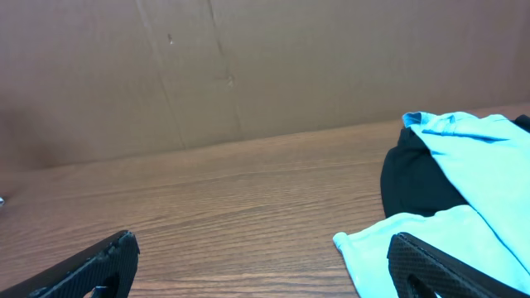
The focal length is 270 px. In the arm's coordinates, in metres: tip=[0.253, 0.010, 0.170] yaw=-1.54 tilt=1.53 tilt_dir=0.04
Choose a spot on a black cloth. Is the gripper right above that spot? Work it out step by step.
Black cloth: pixel (418, 191)
Where the gripper would land: below the picture
Offset right in the picture ≈ 0.185 m
Offset up in the picture ≈ 0.236 m
Picture right, in the arm's axes = (cos(yaw), sin(yaw)) = (cos(-1.54), sin(-1.54)) = (0.031, -1.000)
Picture up, in the arm's axes = (-sin(yaw), cos(yaw)) = (1.000, 0.031)
Move = offset right × picture right + offset up × picture up = 0.185 × (0.031, -1.000) + 0.236 × (1.000, 0.031) = (0.242, -0.178) m
Goal = tip + move = (0.253, 0.010) + (0.242, -0.178) = (0.495, -0.168) m
Length of the move = √(0.242² + (-0.178)²) = 0.300 m
Lined up (within 0.02 m)? 0.300 ≥ 0.02, so no
